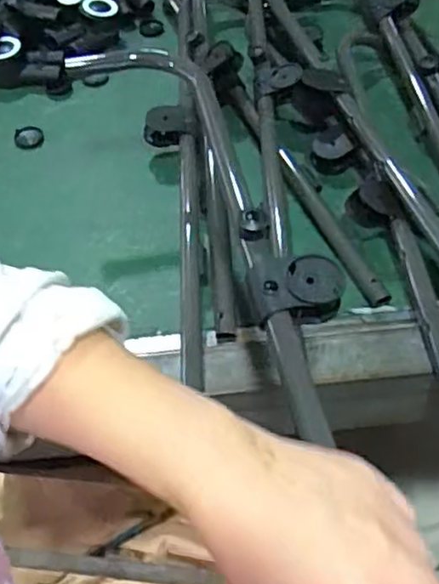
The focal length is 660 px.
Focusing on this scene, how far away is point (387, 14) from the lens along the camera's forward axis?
817 millimetres

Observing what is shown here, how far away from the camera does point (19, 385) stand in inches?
13.27

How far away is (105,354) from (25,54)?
60.2 centimetres

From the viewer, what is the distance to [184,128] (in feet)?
2.318

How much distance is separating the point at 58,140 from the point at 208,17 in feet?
1.038

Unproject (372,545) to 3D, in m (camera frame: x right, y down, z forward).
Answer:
(0.066, 0.110, 0.317)

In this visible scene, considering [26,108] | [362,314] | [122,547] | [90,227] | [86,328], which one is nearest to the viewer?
[86,328]

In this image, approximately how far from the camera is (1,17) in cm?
81.3

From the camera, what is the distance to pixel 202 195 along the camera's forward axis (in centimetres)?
70.6

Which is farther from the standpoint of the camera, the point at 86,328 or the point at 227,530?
the point at 86,328

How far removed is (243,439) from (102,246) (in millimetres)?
406

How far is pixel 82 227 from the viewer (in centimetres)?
70.8

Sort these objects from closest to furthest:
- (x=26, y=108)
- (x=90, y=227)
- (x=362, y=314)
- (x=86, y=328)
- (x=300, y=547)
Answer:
(x=300, y=547) → (x=86, y=328) → (x=362, y=314) → (x=90, y=227) → (x=26, y=108)

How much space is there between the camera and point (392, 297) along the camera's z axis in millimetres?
653

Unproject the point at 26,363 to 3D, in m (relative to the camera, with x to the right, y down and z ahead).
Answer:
(-0.100, 0.036, 0.338)

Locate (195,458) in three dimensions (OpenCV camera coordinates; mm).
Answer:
(-12, 78, 326)

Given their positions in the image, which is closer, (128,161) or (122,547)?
(128,161)

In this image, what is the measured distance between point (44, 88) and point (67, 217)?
214 millimetres

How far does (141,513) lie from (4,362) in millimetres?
992

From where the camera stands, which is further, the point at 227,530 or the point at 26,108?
the point at 26,108

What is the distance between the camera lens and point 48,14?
82.8cm

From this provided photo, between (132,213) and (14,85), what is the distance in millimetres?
275

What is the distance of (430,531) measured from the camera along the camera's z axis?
1.393m
